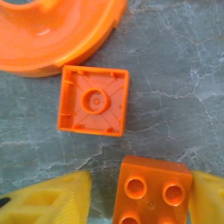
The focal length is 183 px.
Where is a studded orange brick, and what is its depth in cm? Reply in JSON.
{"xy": [150, 189], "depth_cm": 7.8}
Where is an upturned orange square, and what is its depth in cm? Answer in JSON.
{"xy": [94, 100], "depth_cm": 9.3}
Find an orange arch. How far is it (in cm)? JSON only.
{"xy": [48, 37], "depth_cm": 9.0}
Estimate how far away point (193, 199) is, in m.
0.079
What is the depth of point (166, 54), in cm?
9.9
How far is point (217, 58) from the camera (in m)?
0.098
